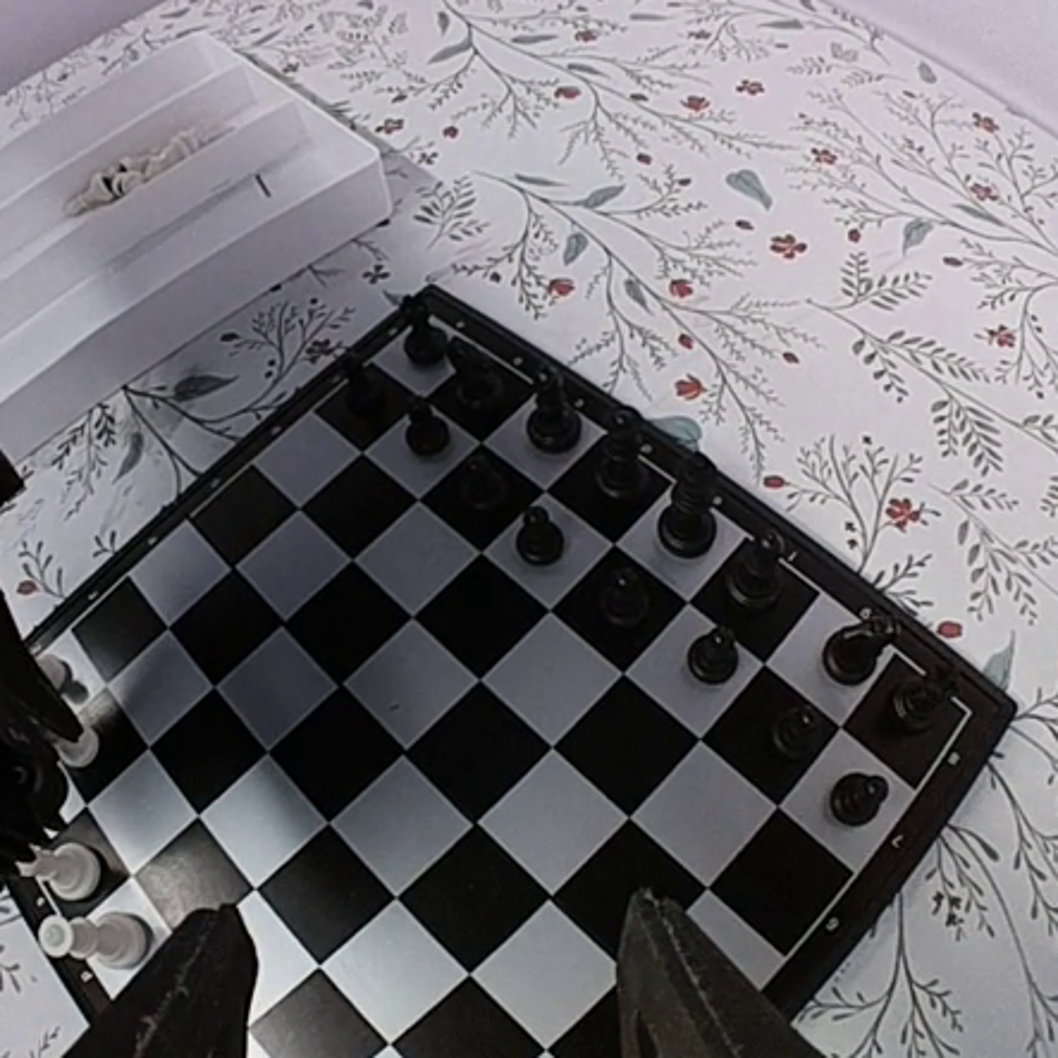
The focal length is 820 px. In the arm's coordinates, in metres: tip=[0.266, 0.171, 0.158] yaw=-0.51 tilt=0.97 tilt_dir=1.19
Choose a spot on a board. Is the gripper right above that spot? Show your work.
Board: pixel (385, 734)
Going straight down, the gripper lands at: (518, 944)
Gap right in the picture ≈ -0.038 m
Gap up in the picture ≈ 0.066 m
Picture right, in the arm's axes = (cos(yaw), sin(yaw)) = (cos(-0.51), sin(-0.51)) = (0.873, -0.488)
Picture up, in the arm's axes = (-sin(yaw), cos(yaw)) = (0.488, 0.873)
Move = gap right × picture right + gap up × picture up = -0.038 × (0.873, -0.488) + 0.066 × (0.488, 0.873) = (-0.001, 0.076) m
Target = tip + move = (0.266, 0.171) + (-0.001, 0.076) = (0.265, 0.247) m
Distance to move = √((-0.001)² + 0.076²) = 0.076 m
Lined up (within 0.02 m)? 0.076 ≥ 0.02, so no
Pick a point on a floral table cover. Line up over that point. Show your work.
Floral table cover: pixel (810, 247)
Going straight down, the gripper lands at: (518, 944)
Gap right in the picture ≈ 0.157 m
Gap up in the picture ≈ 0.271 m
Picture right, in the arm's axes = (cos(yaw), sin(yaw)) = (cos(-0.51), sin(-0.51)) = (0.873, -0.488)
Picture up, in the arm's axes = (-sin(yaw), cos(yaw)) = (0.488, 0.873)
Move = gap right × picture right + gap up × picture up = 0.157 × (0.873, -0.488) + 0.271 × (0.488, 0.873) = (0.269, 0.160) m
Target = tip + move = (0.266, 0.171) + (0.269, 0.160) = (0.535, 0.331) m
Distance to move = √(0.269² + 0.160²) = 0.313 m
Lined up before the move (within 0.02 m)? 0.313 ≥ 0.02, so no
